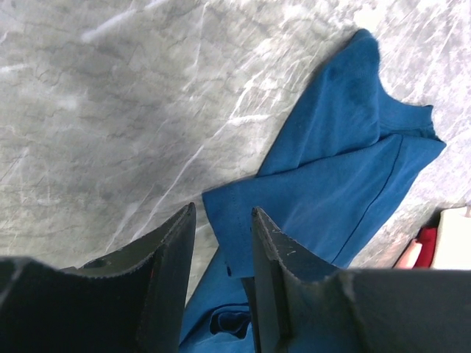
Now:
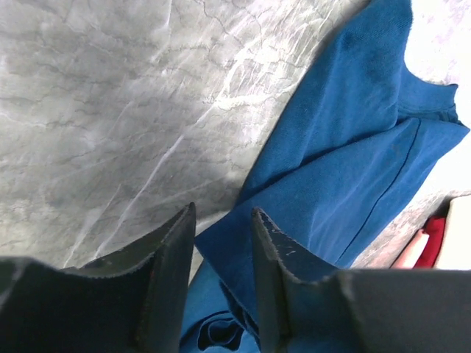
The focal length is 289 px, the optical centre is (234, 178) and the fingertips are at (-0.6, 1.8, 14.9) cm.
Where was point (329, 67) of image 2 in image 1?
[318, 93]
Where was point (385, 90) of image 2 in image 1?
[367, 110]
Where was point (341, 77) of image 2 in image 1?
[329, 101]
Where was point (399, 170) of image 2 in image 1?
[387, 180]
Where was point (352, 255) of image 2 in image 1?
[348, 256]
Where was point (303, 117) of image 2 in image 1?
[298, 132]
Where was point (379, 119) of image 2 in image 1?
[363, 134]
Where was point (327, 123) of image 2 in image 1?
[319, 138]
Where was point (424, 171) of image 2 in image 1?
[408, 181]
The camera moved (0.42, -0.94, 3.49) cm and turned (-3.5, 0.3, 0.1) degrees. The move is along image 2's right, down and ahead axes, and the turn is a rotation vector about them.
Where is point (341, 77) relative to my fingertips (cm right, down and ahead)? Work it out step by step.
Same point in image 1: (329, 101)
Lens distortion: small, but the shift is too small to rely on once the turn is undone
Depth by eye: about 15.8 cm
Right of the camera = (x - centre x) * depth / focal length = (341 - 234) * 15.8 / 289 = 5.8 cm
Down from the camera = (y - centre y) * depth / focal length = (77 - 178) * 15.8 / 289 = -5.5 cm
Offset = (right, down, depth) - fingertips = (5.8, -5.5, 15.8) - (-0.6, 1.8, 14.9) = (6.4, -7.3, 0.9) cm
Between the fingers? no
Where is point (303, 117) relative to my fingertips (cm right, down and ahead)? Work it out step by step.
Same point in image 1: (298, 132)
Lens distortion: small
With the camera's turn undone = (298, 132) rotated by (3.5, -0.3, -0.1) degrees = (297, 114)
Parallax in x = 297 - 303 = -6 px, too small to triangulate
Depth by eye: about 15.6 cm
Right of the camera = (x - centre x) * depth / focal length = (303 - 234) * 15.6 / 289 = 3.7 cm
Down from the camera = (y - centre y) * depth / focal length = (117 - 178) * 15.6 / 289 = -3.3 cm
Offset = (right, down, depth) - fingertips = (3.7, -3.3, 15.6) - (-0.6, 1.8, 14.9) = (4.3, -5.1, 0.7) cm
Between the fingers? no
